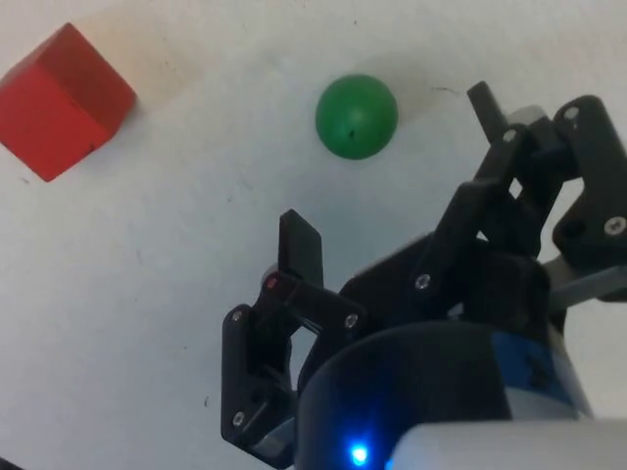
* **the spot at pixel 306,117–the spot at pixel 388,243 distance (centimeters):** 10.9
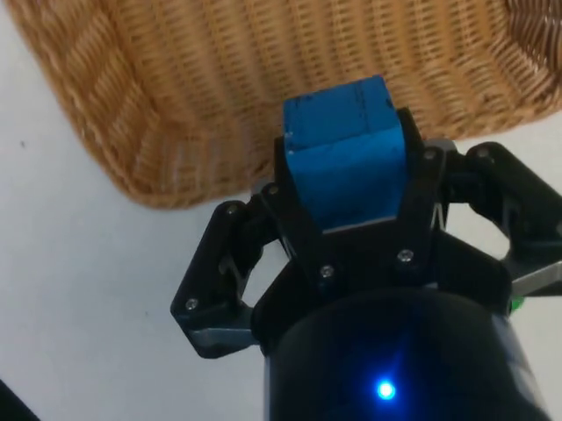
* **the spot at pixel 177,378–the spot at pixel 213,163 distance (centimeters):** 28.6
